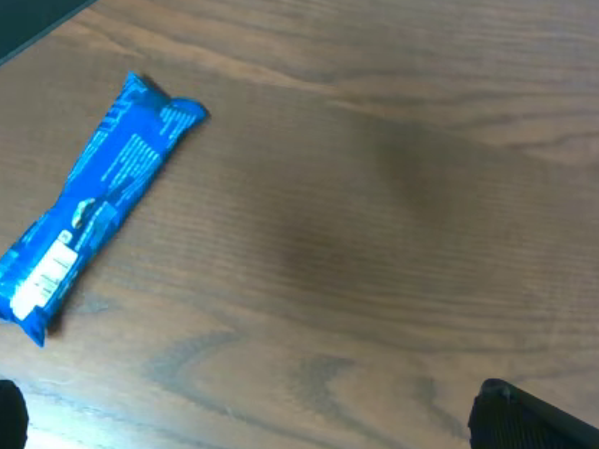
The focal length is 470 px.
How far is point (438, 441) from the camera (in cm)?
30.1
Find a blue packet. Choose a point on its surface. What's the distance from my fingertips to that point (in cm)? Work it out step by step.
Where the fingertips would meet: at (240, 418), depth ≈ 9.5 cm
Blue packet: at (23, 287), depth ≈ 26.6 cm
Forward = object depth − fingertip depth = 26.6 − 9.5 = 17.1 cm
Right of the fingertips ≈ -12.5 cm
Down from the fingertips ≈ -1.2 cm
Total distance = √(forward² + right² + down²) = √(17.1² + (-12.5)² + (-1.2)²) = 21.2 cm
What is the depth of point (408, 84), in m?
0.359
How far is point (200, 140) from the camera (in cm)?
33.3
